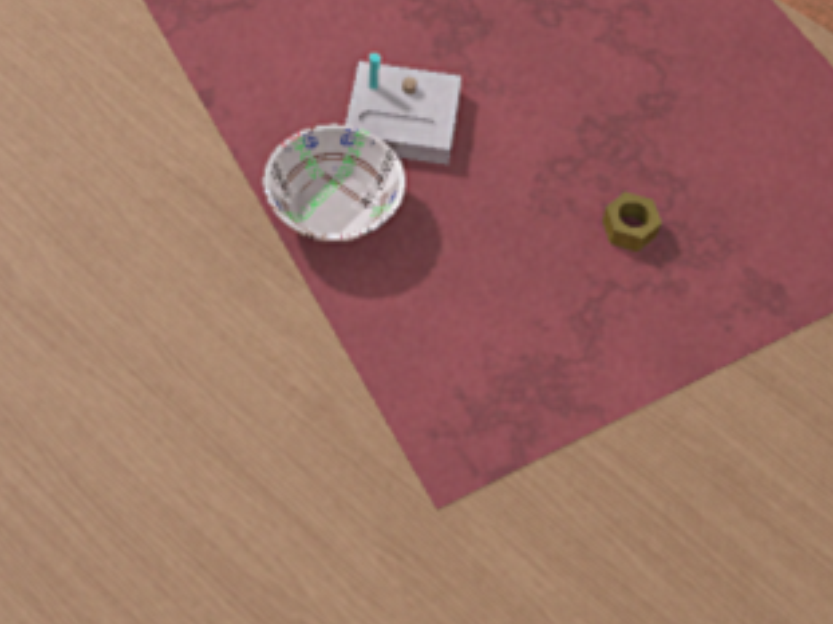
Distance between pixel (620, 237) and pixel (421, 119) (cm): 16 centimeters
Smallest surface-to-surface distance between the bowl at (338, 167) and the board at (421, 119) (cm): 1 centimeter
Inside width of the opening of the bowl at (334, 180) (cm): 8 centimeters
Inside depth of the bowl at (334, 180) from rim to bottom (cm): 3 centimeters
